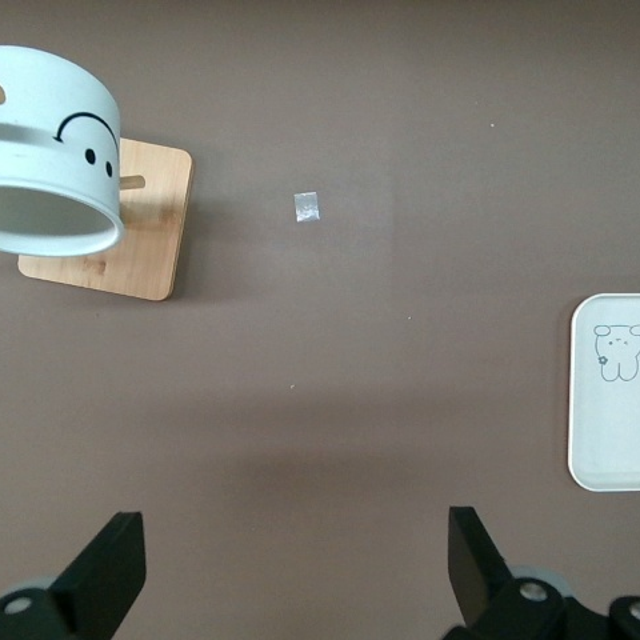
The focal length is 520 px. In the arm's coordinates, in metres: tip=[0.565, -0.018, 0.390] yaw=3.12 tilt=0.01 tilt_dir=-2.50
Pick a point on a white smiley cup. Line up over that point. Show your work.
White smiley cup: pixel (27, 167)
Spot straight below the gripper: (319, 354)
Offset right in the image ≈ -0.139 m
Offset up in the image ≈ 0.137 m
Image right, in the arm's axes = (cos(yaw), sin(yaw)) = (cos(3.12), sin(3.12)) = (-1.000, 0.022)
Image up, in the arm's axes = (-sin(yaw), cos(yaw)) = (-0.022, -1.000)
Move = offset right × image right + offset up × image up = -0.139 × (-1.000, 0.022) + 0.137 × (-0.022, -1.000) = (0.136, -0.140) m
Target = tip + move = (0.565, -0.018) + (0.136, -0.140) = (0.701, -0.158) m
Distance to move = √(0.136² + (-0.140)²) = 0.195 m
Already lined up (within 0.02 m)? 0.195 ≥ 0.02, so no
